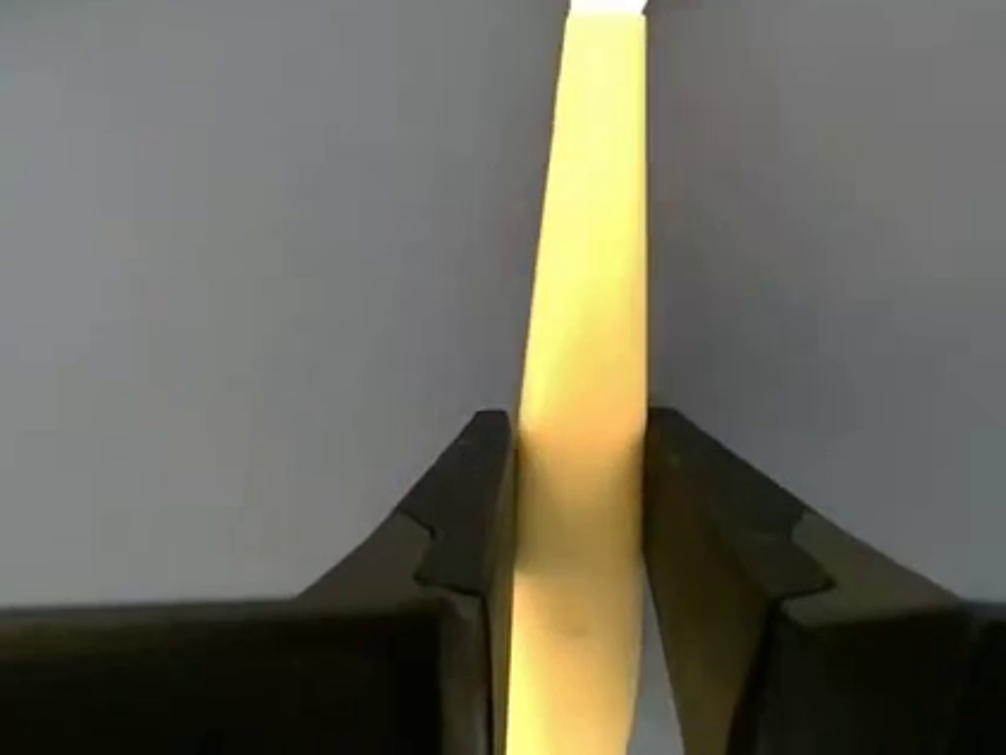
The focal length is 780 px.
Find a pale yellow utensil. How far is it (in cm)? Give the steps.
Pixel: (577, 584)
Endpoints: (532, 318), (646, 328)
Apparent size = √((646 − 532)² + (328 − 318)²) = 114 px
Real size ≈ 1.6 cm
Depth = focal length × real size / apparent size = 780 × 1.6 / 114 = 10.9 cm
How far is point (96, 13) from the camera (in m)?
0.13
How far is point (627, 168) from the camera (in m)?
0.11
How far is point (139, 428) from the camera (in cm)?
14.6
